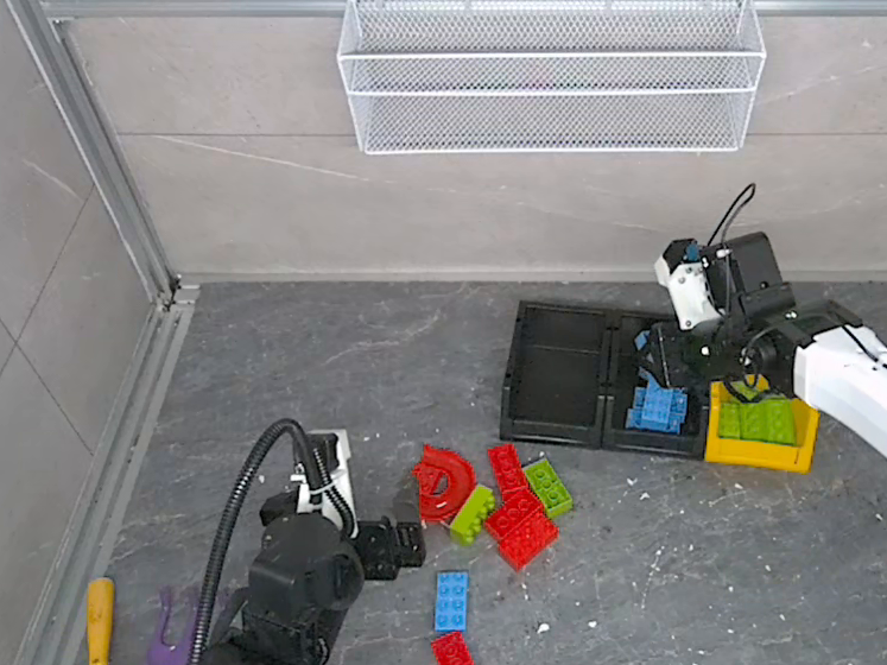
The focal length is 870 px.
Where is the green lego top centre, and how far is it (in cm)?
(556, 499), 99.0 cm
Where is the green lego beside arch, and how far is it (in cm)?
(477, 507), 97.0 cm
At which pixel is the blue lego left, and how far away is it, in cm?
(454, 590), 91.6 cm
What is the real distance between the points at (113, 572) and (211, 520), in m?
0.113
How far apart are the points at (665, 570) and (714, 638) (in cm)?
8.8
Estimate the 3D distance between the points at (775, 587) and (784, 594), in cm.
1.1
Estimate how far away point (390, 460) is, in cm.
104.5
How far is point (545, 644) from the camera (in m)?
0.897
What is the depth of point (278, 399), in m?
1.103
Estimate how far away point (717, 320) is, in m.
0.823
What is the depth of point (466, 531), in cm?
95.2
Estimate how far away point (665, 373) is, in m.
0.857
